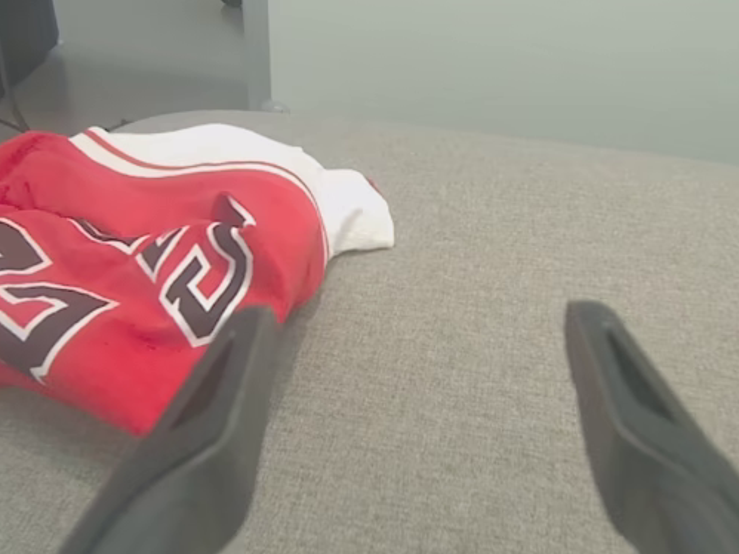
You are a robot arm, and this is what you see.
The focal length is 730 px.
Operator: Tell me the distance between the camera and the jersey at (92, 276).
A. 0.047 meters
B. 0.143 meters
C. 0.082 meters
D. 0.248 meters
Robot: D
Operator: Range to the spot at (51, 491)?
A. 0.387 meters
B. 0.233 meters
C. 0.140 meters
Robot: B
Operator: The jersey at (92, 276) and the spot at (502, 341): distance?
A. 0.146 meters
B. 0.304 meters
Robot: A
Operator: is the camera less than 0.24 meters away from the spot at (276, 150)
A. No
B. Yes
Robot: A
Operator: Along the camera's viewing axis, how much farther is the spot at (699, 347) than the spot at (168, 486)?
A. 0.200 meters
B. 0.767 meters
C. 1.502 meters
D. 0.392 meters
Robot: A
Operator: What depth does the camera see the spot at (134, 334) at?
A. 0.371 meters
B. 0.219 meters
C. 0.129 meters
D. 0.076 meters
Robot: B
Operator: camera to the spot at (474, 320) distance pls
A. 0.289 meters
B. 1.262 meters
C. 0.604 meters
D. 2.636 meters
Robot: A
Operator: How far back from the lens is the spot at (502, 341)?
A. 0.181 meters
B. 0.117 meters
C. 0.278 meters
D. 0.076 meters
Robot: C
